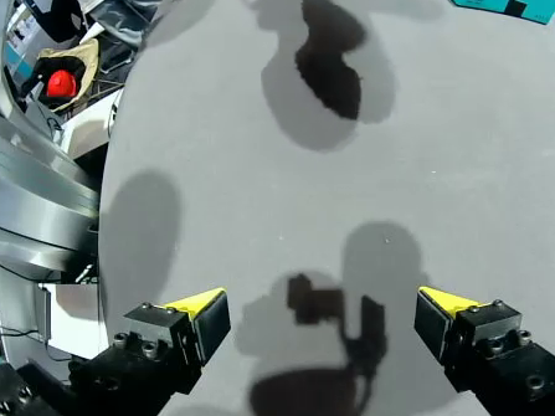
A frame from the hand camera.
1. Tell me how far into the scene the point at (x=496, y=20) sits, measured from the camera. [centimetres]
About 26.5 cm.
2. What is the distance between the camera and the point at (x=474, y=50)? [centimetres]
About 25.8 cm.
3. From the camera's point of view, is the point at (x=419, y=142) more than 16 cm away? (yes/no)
Yes.
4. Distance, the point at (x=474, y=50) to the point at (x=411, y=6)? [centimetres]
About 13.5 cm.
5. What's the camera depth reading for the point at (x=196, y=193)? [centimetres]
About 28.1 cm.
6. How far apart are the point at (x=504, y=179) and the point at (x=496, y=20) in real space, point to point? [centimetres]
About 36.2 cm.
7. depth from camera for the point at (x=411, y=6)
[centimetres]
About 30.3 cm.
